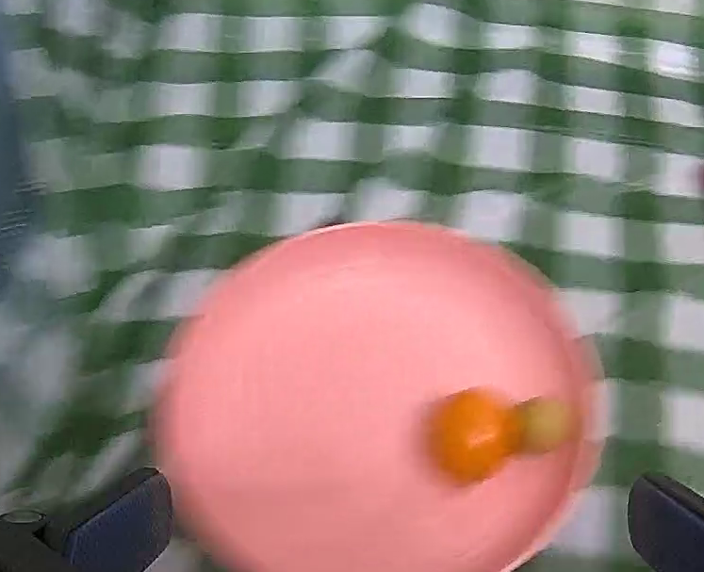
Pixel x=593, y=344 sits 333 millimetres from the camera.
Pixel x=237, y=500 sits 281 millimetres from the camera.
Pixel x=691, y=542 sits 101 millimetres from the camera.
Pixel x=489, y=213 sits 389 millimetres from the camera.
Pixel x=455, y=149 sits 420 millimetres from the camera.
Pixel x=156, y=258 sits 370 millimetres from the camera.
